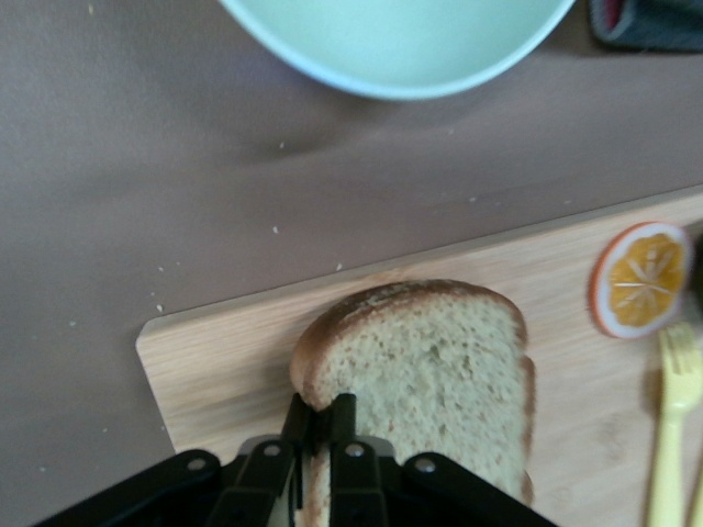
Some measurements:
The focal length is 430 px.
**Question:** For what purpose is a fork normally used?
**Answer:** A fork is normally used for picking up food and bringing it to the mouth.

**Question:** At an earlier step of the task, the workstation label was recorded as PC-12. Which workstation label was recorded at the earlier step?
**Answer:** The recorded workstation label was PC-12.

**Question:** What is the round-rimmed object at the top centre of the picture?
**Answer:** It is a light turquoise bowl.

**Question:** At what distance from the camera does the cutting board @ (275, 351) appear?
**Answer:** about 168 millimetres

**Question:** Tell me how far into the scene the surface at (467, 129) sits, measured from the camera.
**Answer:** about 178 millimetres

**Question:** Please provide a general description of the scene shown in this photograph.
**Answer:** A black gripper is positioned at a slice of bread resting on a light wooden board, with a citrus slice and a pale yellow fork towards the right. A light turquoise bowl and part of a dark fabric-like item are visible at the top. The surrounding grey-brown surface is scattered with small crumbs.

